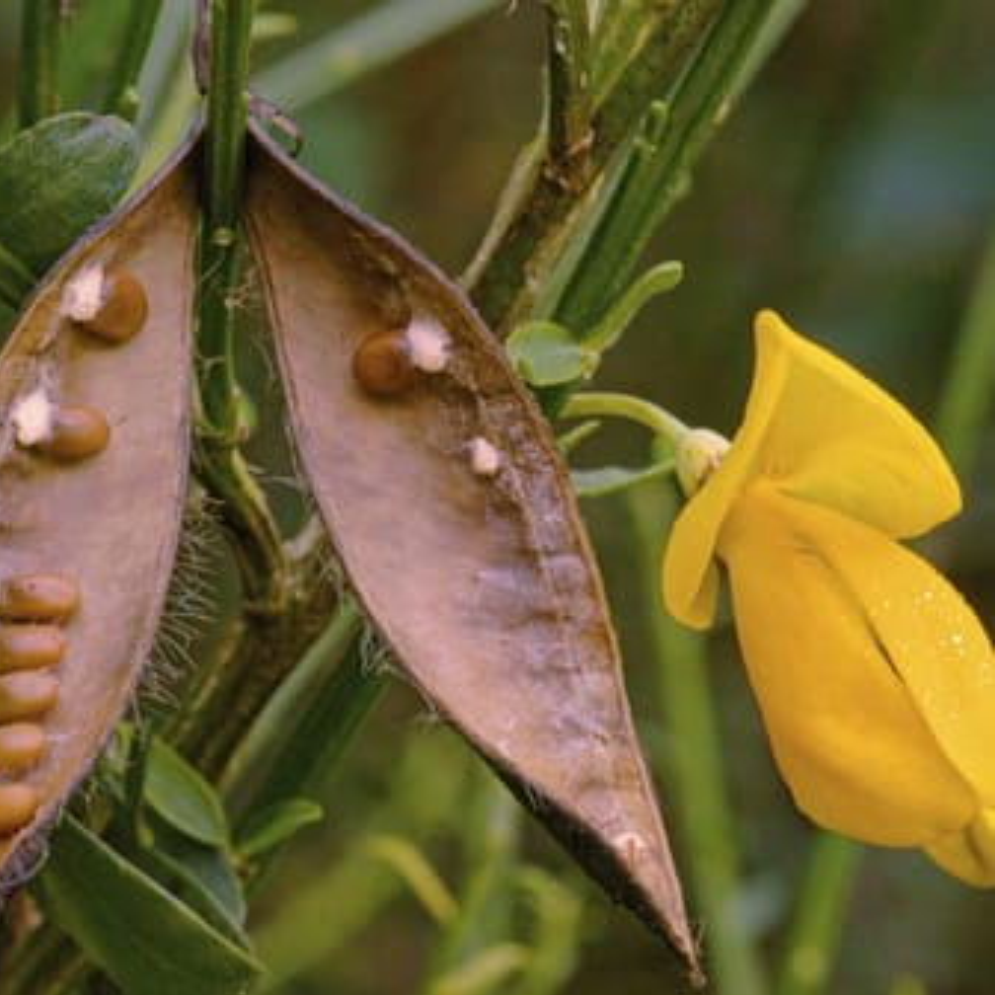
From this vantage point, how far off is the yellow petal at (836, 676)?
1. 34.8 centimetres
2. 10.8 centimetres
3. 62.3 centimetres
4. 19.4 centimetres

4.

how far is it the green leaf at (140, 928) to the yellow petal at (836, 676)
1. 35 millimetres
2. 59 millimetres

1.

